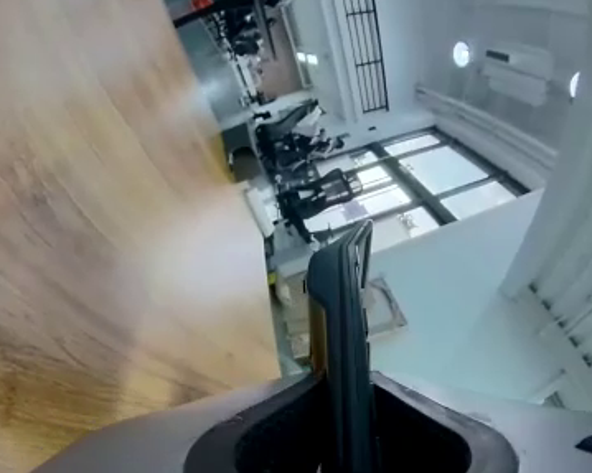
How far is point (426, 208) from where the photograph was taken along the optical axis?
385.2 centimetres

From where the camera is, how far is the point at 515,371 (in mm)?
1647

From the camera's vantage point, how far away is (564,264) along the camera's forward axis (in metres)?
1.480

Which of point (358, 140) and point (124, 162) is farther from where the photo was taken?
point (358, 140)

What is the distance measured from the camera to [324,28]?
15.793 ft

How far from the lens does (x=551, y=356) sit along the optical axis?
154.4 centimetres

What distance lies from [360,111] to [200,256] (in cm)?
693.3

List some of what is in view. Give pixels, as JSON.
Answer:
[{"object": "calculator", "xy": [342, 323]}]

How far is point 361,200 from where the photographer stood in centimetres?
448.4

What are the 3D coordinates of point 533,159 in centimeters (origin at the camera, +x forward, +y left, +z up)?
(319.1, -418.5, 149.3)

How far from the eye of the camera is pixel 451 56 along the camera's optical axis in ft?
15.226

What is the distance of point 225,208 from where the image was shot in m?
0.568

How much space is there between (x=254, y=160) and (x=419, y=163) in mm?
5012

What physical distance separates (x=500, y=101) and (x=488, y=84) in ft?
1.526

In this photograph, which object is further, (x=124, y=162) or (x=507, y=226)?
(x=507, y=226)

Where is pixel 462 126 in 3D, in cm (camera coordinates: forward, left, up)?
(465.2, -367.8, 259.8)

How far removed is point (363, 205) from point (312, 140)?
2.017 m

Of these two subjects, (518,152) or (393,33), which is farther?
(393,33)
